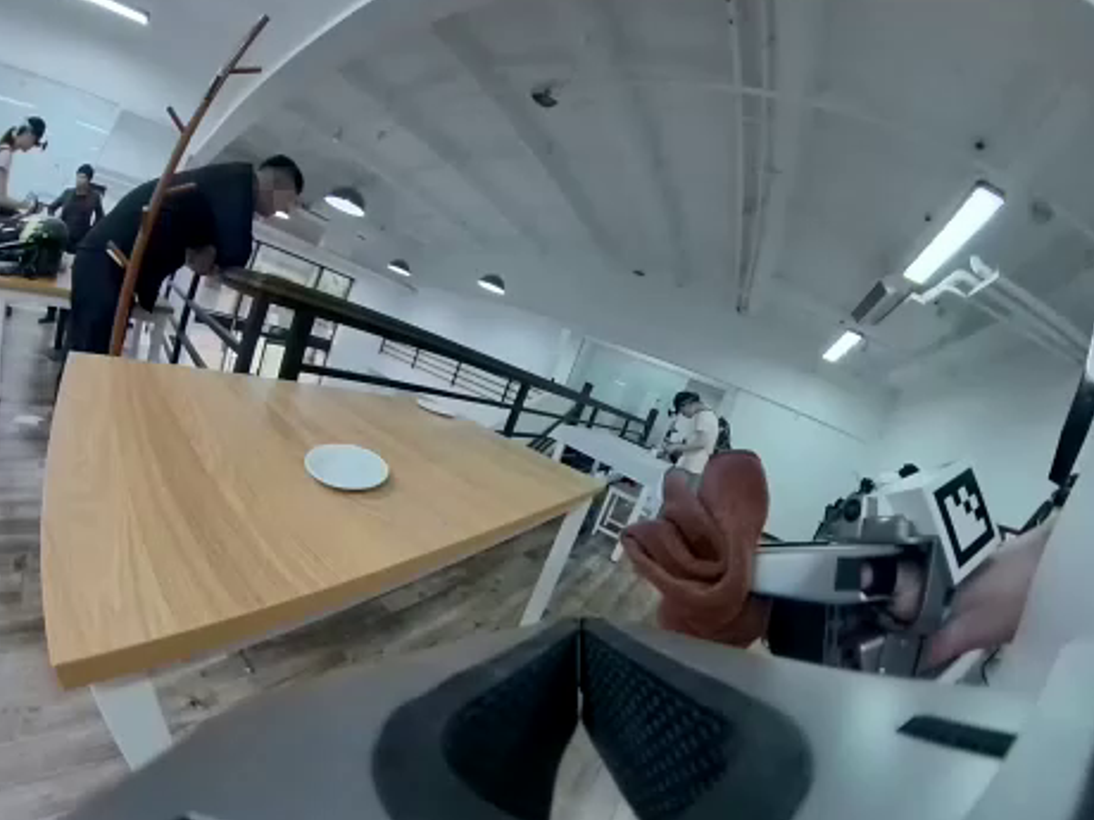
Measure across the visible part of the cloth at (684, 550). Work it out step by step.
True size ~ 7.1 cm
Opposite edges: (624, 550), (757, 550)
Size in pixels = 757 - 624 = 133 px
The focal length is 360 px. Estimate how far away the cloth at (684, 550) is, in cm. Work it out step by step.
Distance = focal length * true size / size in pixels = 360 * 7.1 / 133 = 19.2 cm
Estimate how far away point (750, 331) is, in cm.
536.3
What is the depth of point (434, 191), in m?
4.712
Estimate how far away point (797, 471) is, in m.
5.077
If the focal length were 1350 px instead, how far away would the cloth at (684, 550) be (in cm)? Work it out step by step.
Distance = focal length * true size / size in pixels = 1350 * 7.1 / 133 = 72.1 cm
